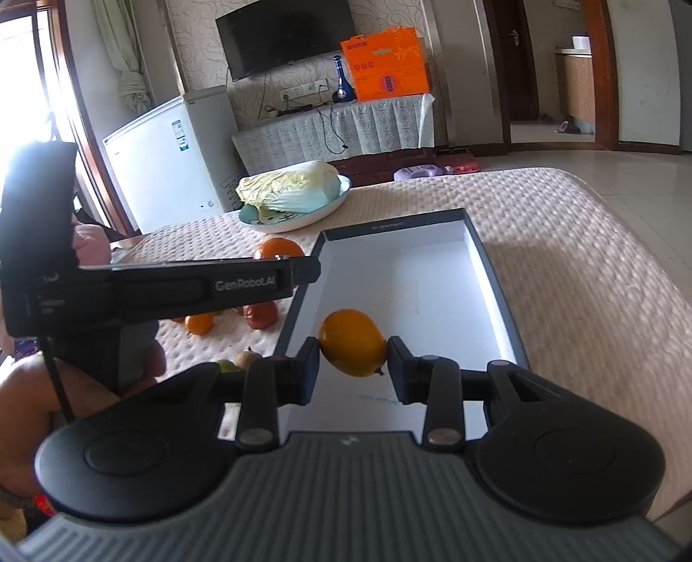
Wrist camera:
Query: Give me the range from the camera to the point at x=305, y=33.
Options: 99.1 cm | 275.0 cm | 59.5 cm | 165.1 cm
Result: 165.1 cm
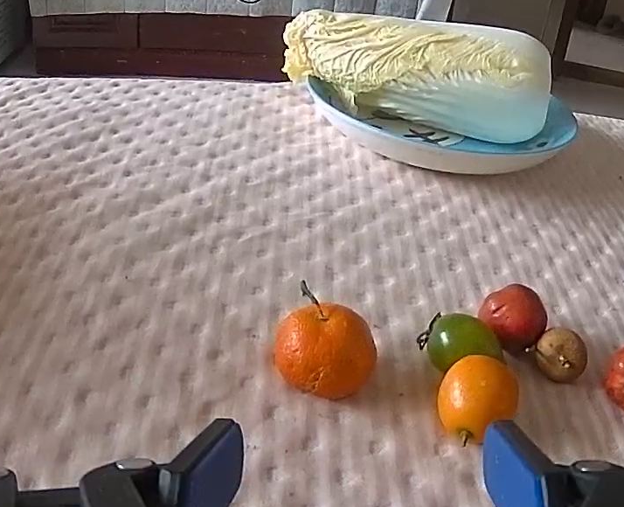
Query: Give me the range from the camera to the point at x=338, y=345.
Options: 24.4 cm | 6.5 cm | 10.1 cm | 15.7 cm
Result: 24.4 cm
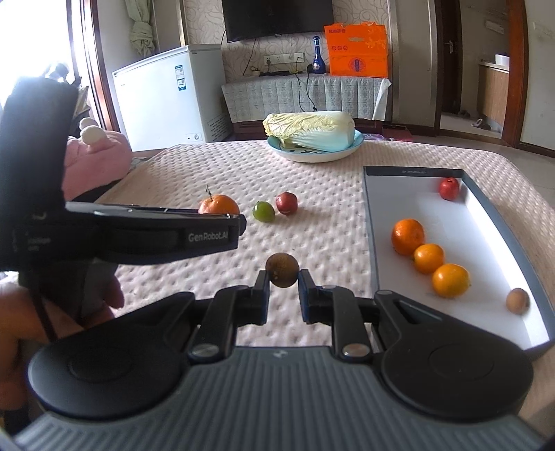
Query: Give me the range from the camera to the point at x=415, y=117.
Options: 186.8 cm | 108.0 cm
Result: 186.8 cm
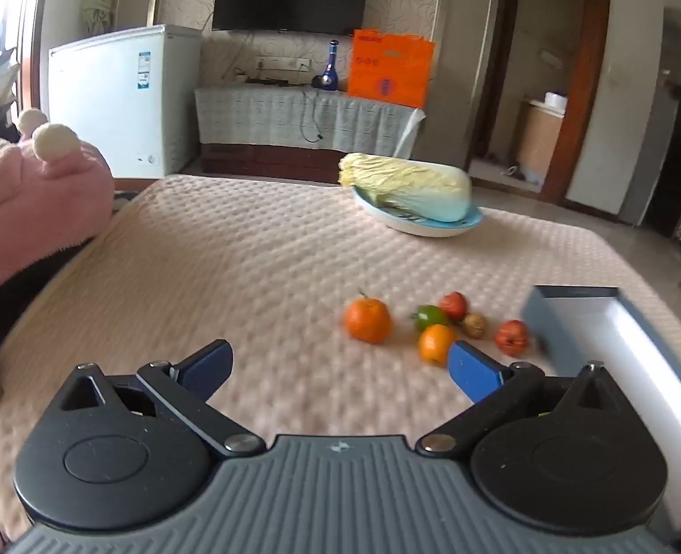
Query: Give me the range from the camera to the point at x=511, y=75.
Options: 268.5 cm | 181.5 cm
Result: 268.5 cm
